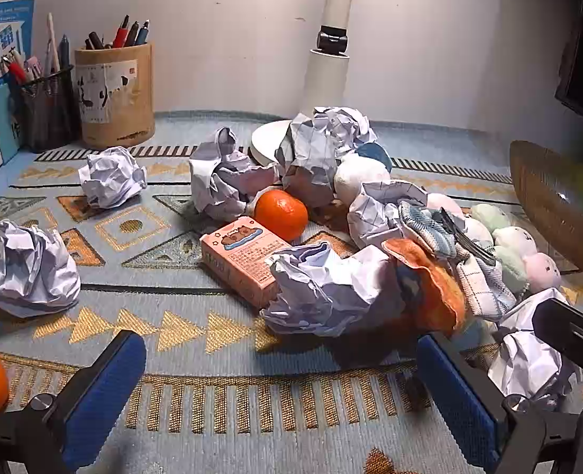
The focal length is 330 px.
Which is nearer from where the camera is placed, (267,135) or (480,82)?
(267,135)

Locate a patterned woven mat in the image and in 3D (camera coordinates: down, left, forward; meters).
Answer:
(229,416), at (0.083, 0.028, 0.133)

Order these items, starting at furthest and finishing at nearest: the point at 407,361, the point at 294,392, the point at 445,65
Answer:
the point at 445,65, the point at 407,361, the point at 294,392

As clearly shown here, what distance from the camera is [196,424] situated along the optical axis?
127 millimetres

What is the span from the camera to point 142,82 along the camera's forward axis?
307mm

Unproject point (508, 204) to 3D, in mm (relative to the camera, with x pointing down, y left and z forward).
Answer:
(-43, -286, 358)

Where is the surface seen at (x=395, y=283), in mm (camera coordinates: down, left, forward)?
(23, -52, 156)

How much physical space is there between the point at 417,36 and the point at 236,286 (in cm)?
41.8

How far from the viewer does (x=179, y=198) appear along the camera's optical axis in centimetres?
26.7

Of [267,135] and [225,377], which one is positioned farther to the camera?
[267,135]

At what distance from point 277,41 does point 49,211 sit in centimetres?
32.9

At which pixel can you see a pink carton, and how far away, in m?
(240, 265), 0.186 m

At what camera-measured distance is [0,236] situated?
0.128m

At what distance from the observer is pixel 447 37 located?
0.371 meters

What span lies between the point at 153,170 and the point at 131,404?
23.3 centimetres

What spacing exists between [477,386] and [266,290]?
125mm

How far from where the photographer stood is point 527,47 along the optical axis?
0.372 metres

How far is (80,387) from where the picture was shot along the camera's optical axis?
0.067 m

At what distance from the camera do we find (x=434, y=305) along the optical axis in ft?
0.429
